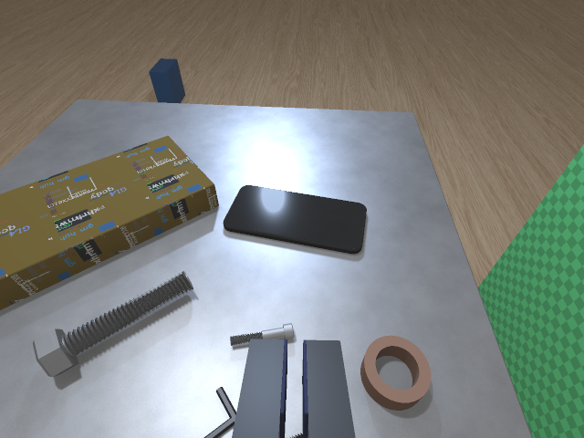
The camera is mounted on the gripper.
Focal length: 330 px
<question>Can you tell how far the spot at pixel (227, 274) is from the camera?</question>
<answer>33.0 centimetres</answer>
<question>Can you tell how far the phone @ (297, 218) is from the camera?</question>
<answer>37.2 centimetres</answer>
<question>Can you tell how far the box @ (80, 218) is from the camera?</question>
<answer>33.5 centimetres</answer>
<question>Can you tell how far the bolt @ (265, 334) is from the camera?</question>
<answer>27.7 centimetres</answer>
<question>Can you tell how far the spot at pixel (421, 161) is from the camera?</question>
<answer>46.1 centimetres</answer>
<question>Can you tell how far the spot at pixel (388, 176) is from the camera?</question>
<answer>43.7 centimetres</answer>
